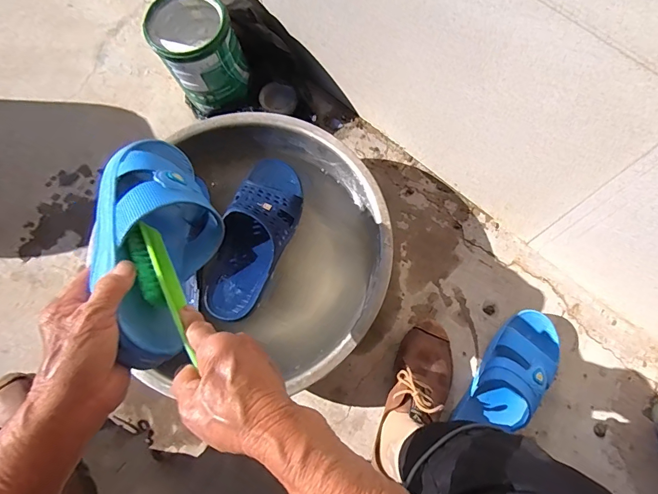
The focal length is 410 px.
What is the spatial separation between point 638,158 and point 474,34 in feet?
0.70

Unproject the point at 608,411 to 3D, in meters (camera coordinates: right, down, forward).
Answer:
(0.431, 0.253, 0.598)

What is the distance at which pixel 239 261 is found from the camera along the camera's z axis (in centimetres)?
63.3

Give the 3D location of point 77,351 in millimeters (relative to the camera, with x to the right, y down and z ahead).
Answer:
(-165, 69, 291)

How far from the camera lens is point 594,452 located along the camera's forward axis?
585 millimetres

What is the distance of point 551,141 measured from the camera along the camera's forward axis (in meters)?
0.46

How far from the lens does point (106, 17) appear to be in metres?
0.89

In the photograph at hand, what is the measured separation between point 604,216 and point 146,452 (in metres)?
0.73

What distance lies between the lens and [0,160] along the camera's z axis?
0.80 meters

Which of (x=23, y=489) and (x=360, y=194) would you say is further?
(x=360, y=194)

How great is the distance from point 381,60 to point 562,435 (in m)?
0.62

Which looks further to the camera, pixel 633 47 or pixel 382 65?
pixel 382 65

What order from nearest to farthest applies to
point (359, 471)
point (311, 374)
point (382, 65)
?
1. point (359, 471)
2. point (311, 374)
3. point (382, 65)

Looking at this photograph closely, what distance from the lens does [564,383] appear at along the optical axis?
616 millimetres

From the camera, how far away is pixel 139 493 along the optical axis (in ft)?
2.09

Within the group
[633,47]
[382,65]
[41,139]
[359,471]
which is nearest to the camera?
[359,471]

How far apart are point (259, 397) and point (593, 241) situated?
1.637 feet

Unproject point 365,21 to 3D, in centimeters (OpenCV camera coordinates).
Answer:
(5.2, -30.5, 54.9)

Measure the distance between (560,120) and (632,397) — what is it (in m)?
0.46

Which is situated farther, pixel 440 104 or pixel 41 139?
pixel 41 139

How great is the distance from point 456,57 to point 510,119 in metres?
0.10

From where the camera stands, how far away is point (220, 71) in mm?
690

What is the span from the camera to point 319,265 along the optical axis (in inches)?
26.42
